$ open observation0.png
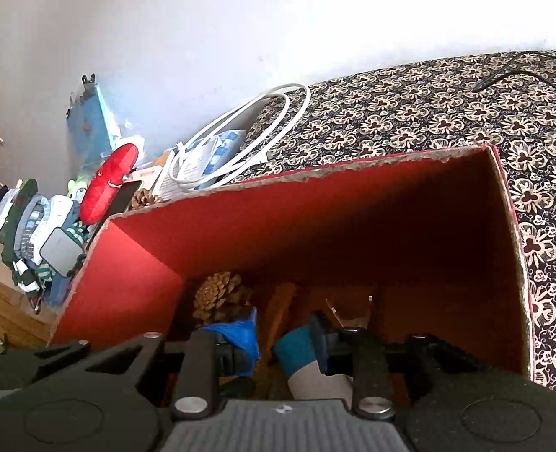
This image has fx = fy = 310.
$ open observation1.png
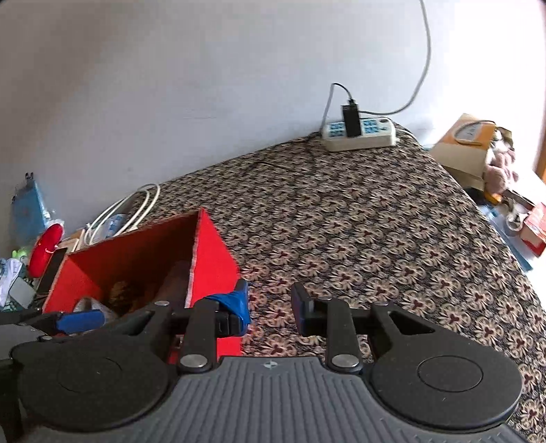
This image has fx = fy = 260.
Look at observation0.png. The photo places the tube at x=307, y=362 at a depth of 19.1 cm.
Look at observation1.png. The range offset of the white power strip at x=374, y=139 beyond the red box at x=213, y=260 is 20.9 cm.
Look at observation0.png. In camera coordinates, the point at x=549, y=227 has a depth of 17.5 cm.
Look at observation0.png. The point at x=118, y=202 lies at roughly 55.2 cm from the camera.
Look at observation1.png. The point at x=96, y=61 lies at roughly 45.1 cm from the camera.
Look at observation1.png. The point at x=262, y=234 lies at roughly 43.2 cm from the camera.
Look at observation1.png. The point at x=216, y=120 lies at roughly 61.1 cm from the camera.
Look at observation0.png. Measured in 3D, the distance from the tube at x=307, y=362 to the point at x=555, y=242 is 20.8 cm.
